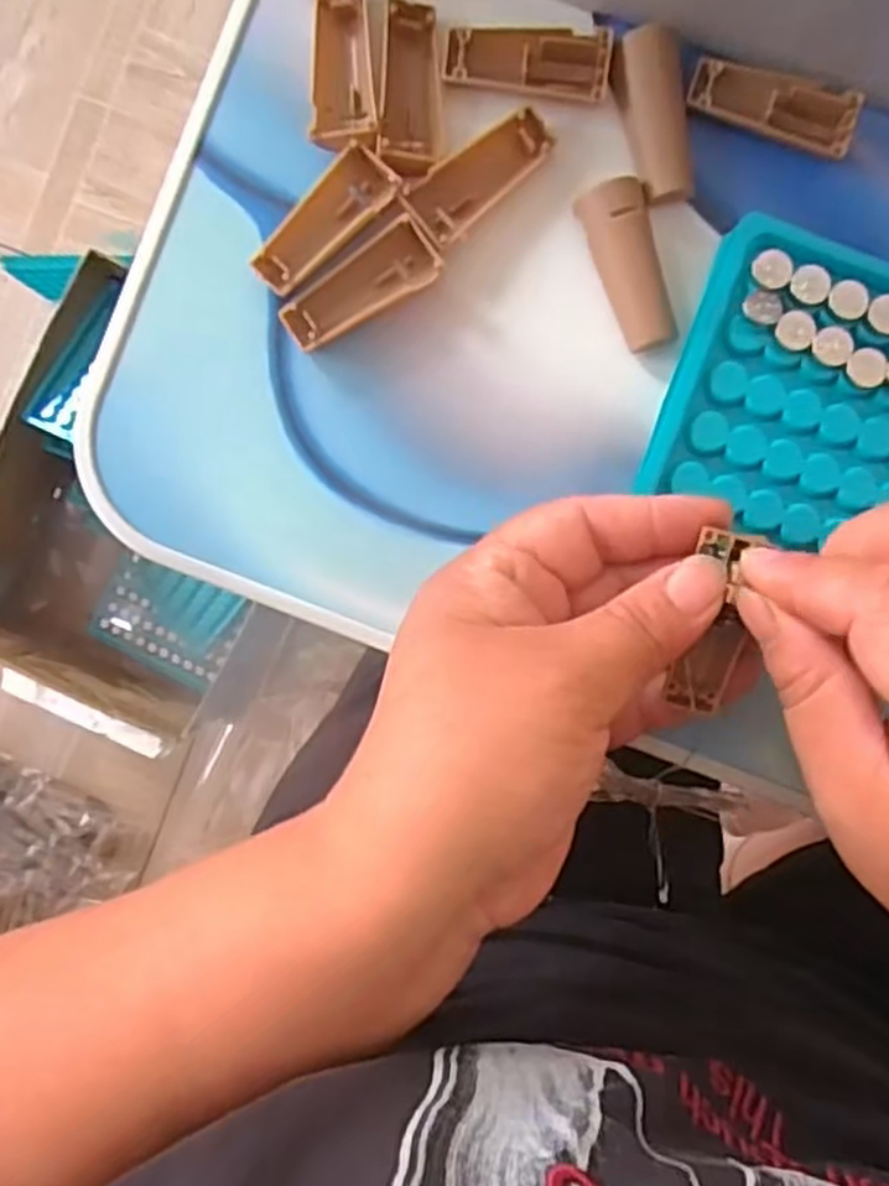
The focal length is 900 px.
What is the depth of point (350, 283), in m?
0.268
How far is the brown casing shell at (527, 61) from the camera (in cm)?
27.3
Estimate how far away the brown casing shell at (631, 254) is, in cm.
27.2
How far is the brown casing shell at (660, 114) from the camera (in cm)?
27.1
